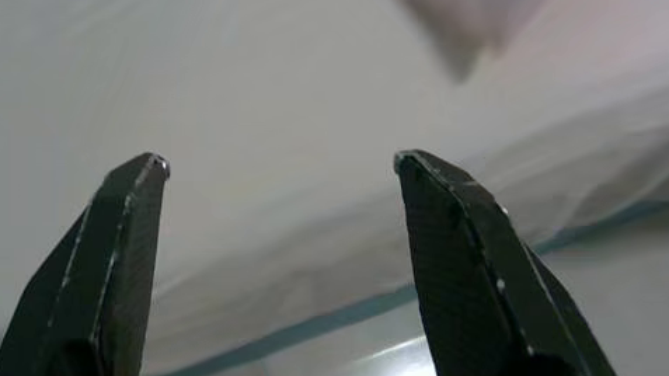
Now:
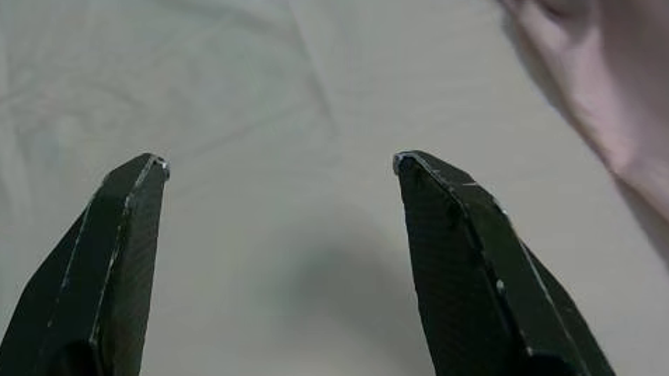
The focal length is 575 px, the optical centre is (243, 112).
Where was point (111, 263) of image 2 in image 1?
on the gripper
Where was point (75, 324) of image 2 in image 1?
on the gripper
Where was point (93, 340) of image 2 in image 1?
on the gripper
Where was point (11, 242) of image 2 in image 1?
out of view
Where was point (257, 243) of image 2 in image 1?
[112, 80]
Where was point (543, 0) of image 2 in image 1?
out of view
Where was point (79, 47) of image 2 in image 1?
out of view
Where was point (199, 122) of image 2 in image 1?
[65, 4]
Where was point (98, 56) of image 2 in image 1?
out of view
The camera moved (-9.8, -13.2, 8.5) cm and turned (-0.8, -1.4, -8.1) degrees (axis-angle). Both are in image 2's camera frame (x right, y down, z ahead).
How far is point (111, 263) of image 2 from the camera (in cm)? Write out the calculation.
In image 1: it moves with the camera, so can't triangulate
Depth by eye ≈ 7.5 cm
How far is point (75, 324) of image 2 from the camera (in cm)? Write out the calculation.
In image 1: it moves with the camera, so can't triangulate
Depth by eye ≈ 6.8 cm
